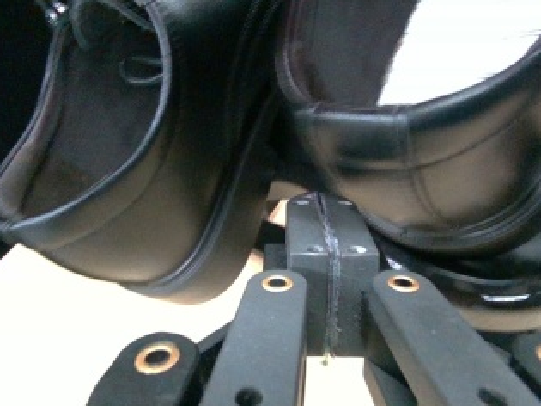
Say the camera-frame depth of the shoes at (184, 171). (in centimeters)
Looks like 15.0 cm.
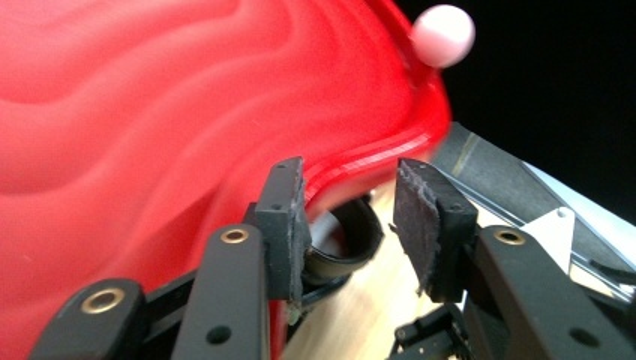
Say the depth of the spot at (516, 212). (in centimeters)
Looks like 132.7 cm.
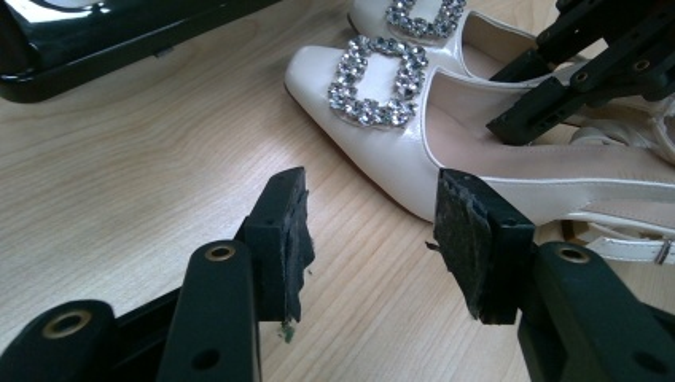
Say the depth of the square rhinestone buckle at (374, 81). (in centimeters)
Looks like 16.6 cm.
